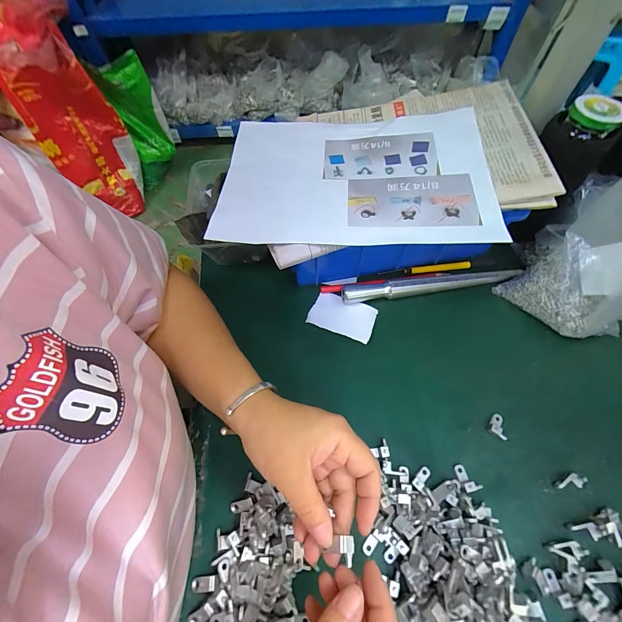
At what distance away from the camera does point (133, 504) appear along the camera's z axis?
19.3cm

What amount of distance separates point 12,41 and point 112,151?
48.2 centimetres

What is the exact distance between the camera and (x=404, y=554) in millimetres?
257

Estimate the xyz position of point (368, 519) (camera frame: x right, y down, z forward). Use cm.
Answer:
(4.0, 14.6, 21.3)

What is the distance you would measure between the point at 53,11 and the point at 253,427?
7.104ft

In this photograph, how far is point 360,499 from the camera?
219mm

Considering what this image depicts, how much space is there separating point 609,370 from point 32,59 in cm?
208.3

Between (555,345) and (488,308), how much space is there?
84mm

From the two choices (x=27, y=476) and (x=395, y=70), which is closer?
(x=27, y=476)

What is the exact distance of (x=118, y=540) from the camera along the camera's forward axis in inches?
7.28

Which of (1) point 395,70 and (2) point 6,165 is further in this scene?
(1) point 395,70

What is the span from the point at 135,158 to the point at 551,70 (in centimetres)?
199.0

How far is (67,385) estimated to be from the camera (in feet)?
0.53

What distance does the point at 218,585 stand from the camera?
249 millimetres

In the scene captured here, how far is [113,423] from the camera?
0.18 meters

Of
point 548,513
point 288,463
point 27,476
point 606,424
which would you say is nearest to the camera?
point 27,476

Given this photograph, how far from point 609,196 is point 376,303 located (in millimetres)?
248

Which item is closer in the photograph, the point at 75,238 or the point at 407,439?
the point at 75,238

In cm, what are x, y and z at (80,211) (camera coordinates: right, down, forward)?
(-14.3, -6.1, 18.9)

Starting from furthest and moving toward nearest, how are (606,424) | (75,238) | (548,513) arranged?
1. (606,424)
2. (548,513)
3. (75,238)

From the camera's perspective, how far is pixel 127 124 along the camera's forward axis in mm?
1812

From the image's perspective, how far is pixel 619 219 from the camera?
30.4 centimetres

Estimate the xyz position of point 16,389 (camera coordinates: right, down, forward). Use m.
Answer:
(-0.141, 0.038, 0.146)
